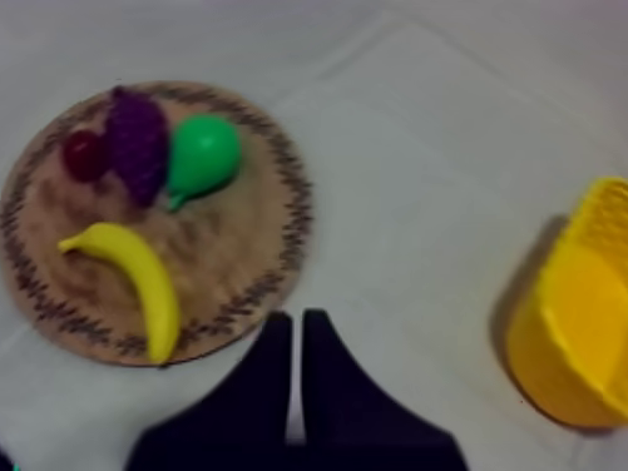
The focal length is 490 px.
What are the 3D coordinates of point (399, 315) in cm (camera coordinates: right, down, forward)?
(7.3, 6.9, 41.2)

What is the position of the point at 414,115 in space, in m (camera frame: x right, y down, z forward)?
(0.111, -0.133, 0.524)

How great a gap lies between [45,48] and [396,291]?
498 millimetres

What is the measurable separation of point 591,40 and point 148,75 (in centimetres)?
58.5

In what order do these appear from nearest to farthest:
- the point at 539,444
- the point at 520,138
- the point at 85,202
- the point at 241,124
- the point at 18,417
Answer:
the point at 18,417, the point at 539,444, the point at 85,202, the point at 241,124, the point at 520,138

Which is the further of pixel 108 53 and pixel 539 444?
pixel 108 53

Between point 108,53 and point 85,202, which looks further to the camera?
point 108,53

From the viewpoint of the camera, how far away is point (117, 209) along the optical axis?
0.420 m

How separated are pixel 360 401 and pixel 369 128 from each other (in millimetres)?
449

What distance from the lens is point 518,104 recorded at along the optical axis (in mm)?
566

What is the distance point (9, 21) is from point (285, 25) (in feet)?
1.251

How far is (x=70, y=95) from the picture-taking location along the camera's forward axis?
47.3cm

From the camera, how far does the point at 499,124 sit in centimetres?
54.2

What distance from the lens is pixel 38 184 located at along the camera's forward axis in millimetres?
415

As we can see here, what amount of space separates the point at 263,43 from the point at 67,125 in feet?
0.810

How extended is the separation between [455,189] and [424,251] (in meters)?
0.084

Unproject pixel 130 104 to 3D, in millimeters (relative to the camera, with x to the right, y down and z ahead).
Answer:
(-170, -122, 420)

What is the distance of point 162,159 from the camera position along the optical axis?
416 millimetres

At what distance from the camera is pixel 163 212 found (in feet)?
1.392

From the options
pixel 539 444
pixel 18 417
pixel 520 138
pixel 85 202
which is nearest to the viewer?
pixel 18 417

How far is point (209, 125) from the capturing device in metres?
0.404

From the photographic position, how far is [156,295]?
350mm

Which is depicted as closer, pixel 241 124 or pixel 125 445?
pixel 125 445
